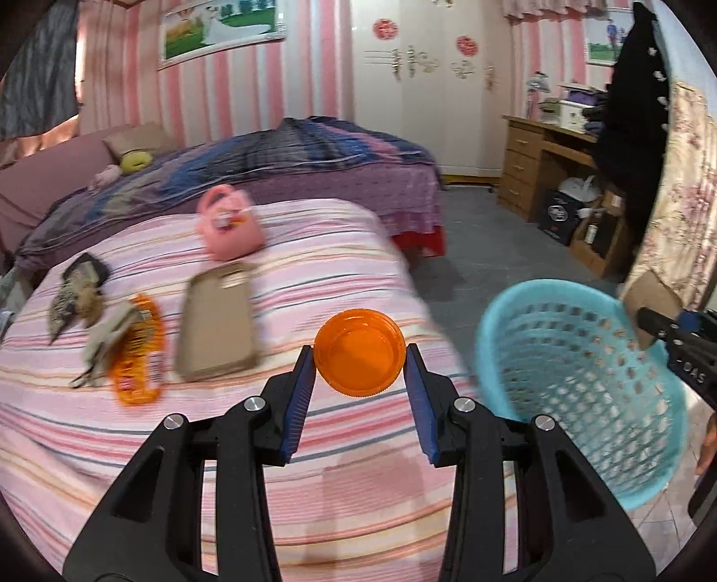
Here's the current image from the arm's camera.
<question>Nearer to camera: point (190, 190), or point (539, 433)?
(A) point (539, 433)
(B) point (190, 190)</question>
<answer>(A)</answer>
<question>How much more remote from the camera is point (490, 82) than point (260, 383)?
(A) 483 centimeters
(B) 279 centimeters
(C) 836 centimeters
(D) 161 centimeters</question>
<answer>(D)</answer>
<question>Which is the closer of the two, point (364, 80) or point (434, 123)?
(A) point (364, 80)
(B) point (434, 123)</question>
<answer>(A)</answer>
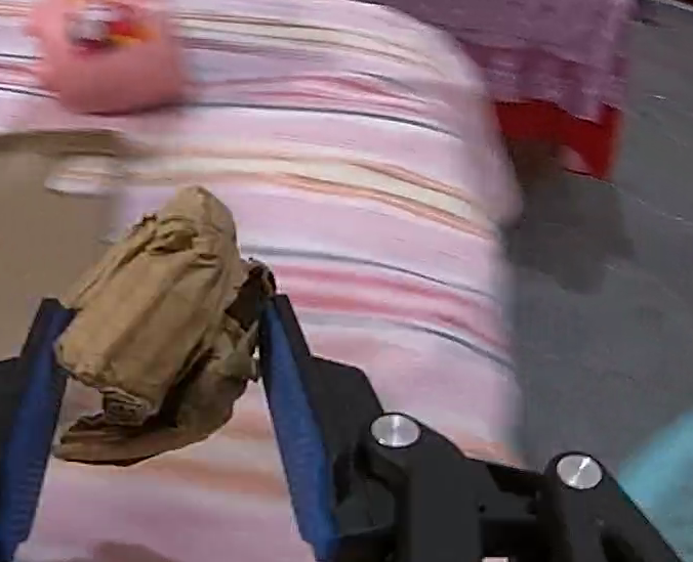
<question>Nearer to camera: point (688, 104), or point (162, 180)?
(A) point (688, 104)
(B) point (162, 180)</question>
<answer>(B)</answer>
